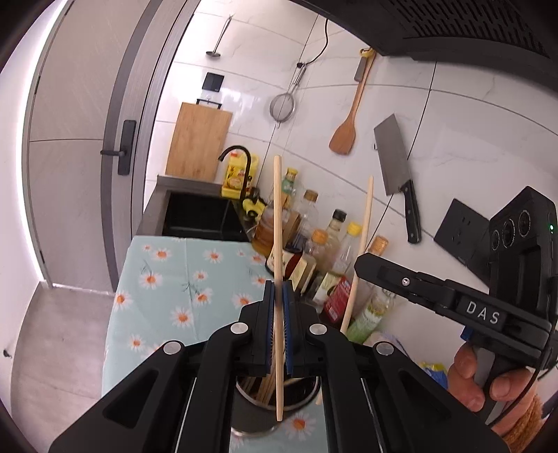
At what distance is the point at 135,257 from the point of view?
477 mm

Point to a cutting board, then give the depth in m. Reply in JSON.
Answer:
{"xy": [197, 139], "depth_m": 0.902}

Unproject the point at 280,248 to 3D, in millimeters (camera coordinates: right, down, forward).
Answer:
(0, 9, 131)

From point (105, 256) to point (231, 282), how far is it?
3.558ft

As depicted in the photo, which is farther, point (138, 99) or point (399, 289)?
point (138, 99)

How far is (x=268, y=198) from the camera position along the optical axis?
101.5cm

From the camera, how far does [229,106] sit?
0.884 m

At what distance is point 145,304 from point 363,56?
861 millimetres

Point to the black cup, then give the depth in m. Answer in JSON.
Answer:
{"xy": [265, 415], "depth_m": 0.159}

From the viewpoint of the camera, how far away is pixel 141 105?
0.723m

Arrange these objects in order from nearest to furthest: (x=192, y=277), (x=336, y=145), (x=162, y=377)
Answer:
(x=162, y=377) < (x=192, y=277) < (x=336, y=145)

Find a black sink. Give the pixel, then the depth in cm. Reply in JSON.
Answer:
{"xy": [199, 218], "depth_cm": 103.2}

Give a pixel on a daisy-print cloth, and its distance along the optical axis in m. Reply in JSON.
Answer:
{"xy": [167, 279], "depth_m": 0.463}

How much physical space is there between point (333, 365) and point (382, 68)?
0.677 metres

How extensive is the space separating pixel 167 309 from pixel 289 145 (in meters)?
0.769

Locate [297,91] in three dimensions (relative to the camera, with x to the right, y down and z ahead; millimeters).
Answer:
(79, -651, 836)

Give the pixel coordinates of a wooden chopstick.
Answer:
[277,216]

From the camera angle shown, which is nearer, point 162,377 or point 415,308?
point 162,377

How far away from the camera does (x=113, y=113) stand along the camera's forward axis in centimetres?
67.9

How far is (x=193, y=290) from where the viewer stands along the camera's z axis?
0.466 m

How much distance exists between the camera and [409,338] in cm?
34.6

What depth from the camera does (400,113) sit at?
0.392 m
